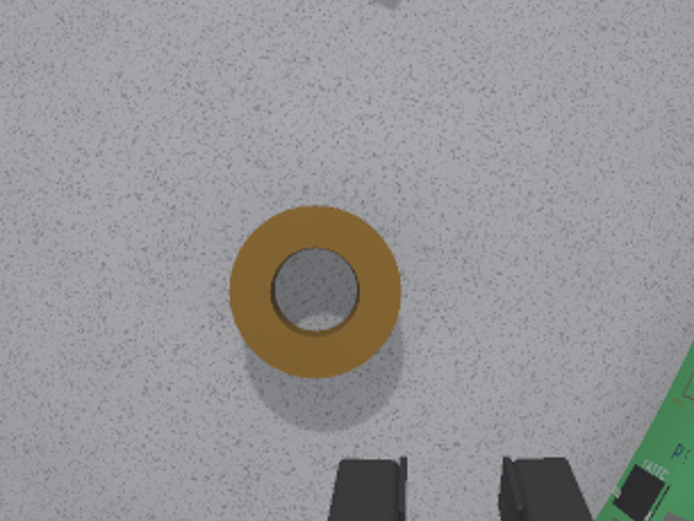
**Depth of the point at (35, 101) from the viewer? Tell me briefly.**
It's roughly 207 mm from the lens.

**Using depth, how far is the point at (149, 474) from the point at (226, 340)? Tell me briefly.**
Somewhere around 69 mm.

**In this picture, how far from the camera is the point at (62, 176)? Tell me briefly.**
The depth is 208 mm.

